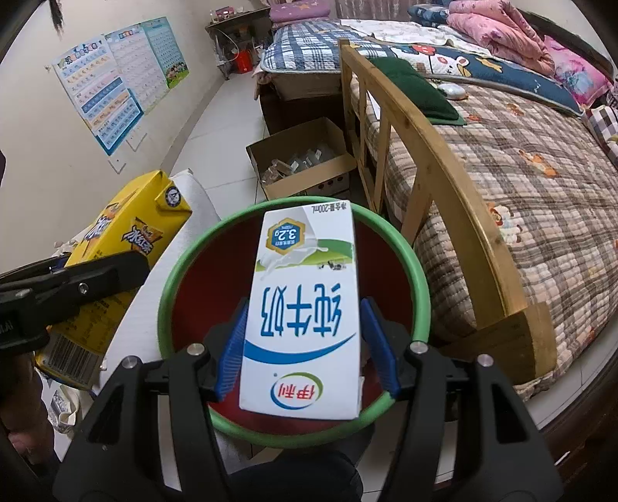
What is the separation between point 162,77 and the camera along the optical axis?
40.81 inches

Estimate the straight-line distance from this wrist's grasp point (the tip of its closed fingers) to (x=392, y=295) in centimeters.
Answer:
12.1

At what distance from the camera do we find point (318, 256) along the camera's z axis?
0.11m

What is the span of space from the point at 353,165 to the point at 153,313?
0.63 meters

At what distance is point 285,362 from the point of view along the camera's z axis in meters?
0.09

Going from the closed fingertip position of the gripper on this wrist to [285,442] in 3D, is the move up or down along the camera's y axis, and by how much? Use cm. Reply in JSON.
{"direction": "down", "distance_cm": 10.8}

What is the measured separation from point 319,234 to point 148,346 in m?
0.24

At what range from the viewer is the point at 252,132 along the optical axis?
123.0cm

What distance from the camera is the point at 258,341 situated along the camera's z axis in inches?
3.80

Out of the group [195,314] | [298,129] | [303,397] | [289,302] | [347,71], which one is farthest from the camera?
[298,129]

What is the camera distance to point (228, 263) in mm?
270

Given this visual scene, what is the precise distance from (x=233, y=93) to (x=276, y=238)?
2.16 meters

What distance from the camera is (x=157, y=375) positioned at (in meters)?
0.06

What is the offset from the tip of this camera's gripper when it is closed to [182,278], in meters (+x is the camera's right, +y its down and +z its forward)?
(-0.129, 0.000, 0.090)

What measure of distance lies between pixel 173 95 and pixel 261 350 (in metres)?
1.75

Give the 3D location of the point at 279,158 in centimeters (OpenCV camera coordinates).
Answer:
(-9.4, -29.0, 77.5)

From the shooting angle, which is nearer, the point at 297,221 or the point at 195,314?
the point at 297,221

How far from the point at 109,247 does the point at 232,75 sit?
9.370 ft

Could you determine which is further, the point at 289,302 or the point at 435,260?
the point at 435,260

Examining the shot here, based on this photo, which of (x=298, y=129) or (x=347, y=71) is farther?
(x=298, y=129)

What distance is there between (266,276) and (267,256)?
0.45 inches

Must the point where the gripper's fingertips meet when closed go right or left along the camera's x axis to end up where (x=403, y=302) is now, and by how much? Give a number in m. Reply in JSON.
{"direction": "right", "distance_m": 0.082}

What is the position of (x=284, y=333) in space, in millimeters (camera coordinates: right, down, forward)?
(-9, 39, 96)

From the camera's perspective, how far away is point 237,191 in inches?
38.59

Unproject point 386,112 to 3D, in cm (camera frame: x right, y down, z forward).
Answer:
(11.6, -19.1, 29.9)

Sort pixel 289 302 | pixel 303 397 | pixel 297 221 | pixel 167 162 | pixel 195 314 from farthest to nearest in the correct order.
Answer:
pixel 167 162 → pixel 195 314 → pixel 297 221 → pixel 289 302 → pixel 303 397

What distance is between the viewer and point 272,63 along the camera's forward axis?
1.834 ft
